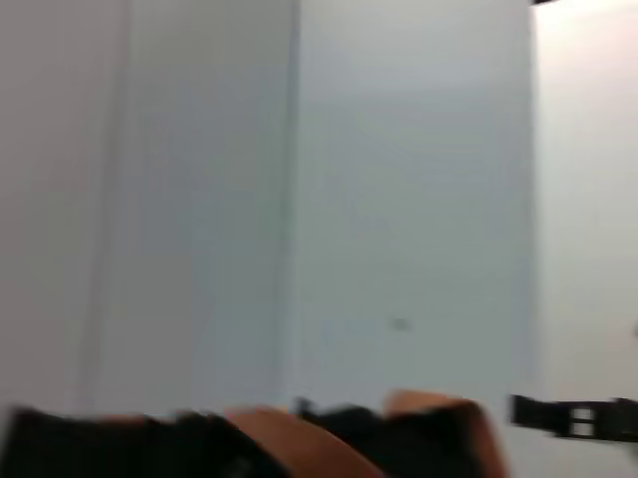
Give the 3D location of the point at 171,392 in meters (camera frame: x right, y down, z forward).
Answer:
(-0.172, 0.186, 0.751)

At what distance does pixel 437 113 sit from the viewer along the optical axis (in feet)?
3.008

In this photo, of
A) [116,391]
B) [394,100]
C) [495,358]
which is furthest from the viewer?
[394,100]

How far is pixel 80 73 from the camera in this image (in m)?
0.652

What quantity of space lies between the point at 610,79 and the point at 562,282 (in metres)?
0.579

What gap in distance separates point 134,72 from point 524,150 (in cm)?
53.4

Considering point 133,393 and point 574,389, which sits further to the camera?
point 574,389

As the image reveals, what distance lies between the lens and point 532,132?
86.1 centimetres

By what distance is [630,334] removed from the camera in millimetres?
1593

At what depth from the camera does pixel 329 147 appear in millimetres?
977

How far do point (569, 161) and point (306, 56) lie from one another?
39.78 inches

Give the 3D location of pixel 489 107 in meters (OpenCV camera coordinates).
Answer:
(0.258, -0.197, 0.889)

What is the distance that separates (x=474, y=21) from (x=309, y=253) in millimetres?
429

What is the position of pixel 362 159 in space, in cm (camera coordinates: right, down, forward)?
(7.9, -12.9, 95.3)

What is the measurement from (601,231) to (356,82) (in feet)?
3.317

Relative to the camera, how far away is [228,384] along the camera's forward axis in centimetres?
84.2

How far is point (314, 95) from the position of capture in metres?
1.002

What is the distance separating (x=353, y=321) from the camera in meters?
0.920

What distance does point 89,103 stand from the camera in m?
0.665

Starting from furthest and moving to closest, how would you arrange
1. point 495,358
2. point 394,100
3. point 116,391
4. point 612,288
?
point 612,288
point 394,100
point 495,358
point 116,391

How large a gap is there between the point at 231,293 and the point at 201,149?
205 mm

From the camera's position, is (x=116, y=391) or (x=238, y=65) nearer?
(x=116, y=391)
